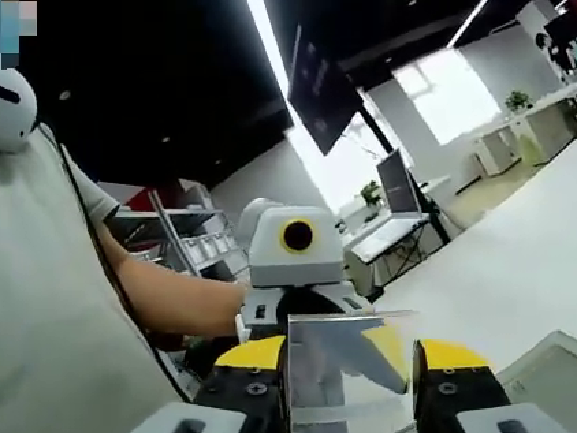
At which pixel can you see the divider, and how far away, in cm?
[338,388], 9.6 cm

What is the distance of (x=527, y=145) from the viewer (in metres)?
2.77

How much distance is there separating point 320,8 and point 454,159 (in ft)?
10.78

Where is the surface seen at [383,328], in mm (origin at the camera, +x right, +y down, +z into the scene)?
(35, 44, 102)

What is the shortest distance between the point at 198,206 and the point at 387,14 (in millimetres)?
3334

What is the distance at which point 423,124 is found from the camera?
14.142ft

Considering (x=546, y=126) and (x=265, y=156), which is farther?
(x=265, y=156)

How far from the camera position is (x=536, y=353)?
21.1 centimetres

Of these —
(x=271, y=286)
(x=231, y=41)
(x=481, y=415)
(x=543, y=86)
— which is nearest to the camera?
(x=481, y=415)

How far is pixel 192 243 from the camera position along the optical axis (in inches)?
100.19

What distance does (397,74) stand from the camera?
4392mm

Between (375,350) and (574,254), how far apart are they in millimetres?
498

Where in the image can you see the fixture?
(572,383)

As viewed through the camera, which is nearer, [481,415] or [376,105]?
[481,415]

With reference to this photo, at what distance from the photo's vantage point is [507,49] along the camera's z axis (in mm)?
3653

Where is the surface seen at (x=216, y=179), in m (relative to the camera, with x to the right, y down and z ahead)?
(-1.301, -0.650, 5.059)

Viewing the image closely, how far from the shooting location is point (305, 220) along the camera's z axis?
0.22m

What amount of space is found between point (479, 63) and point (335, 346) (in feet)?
19.19

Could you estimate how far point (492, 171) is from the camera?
3.76 metres
